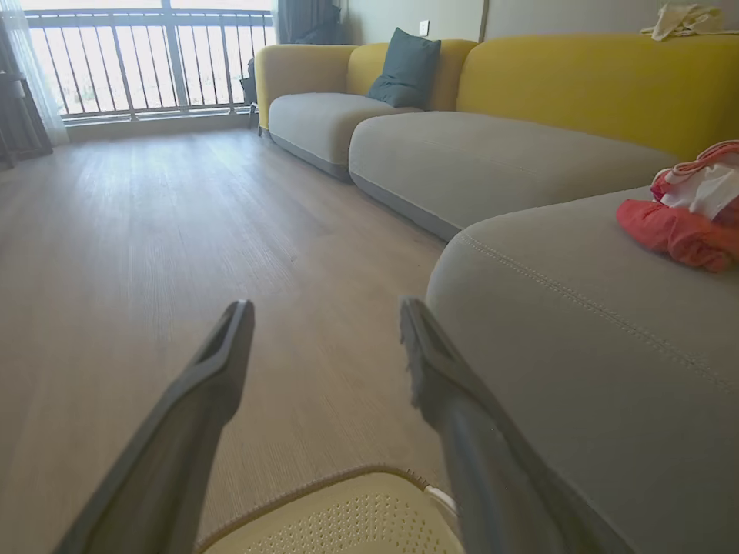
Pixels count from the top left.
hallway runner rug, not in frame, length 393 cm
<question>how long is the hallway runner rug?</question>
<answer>393 cm</answer>
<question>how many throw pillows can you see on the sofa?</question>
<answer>There is one throw pillow.</answer>
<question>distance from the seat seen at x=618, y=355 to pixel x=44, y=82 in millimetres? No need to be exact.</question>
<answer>about 3423mm</answer>
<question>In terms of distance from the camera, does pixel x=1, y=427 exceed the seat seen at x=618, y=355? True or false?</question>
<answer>true</answer>
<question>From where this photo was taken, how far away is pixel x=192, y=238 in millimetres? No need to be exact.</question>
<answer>about 1321mm</answer>
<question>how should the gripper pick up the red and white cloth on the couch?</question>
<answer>pinch a fold and lift gently</answer>
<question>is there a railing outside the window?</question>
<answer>yes, a dark one</answer>
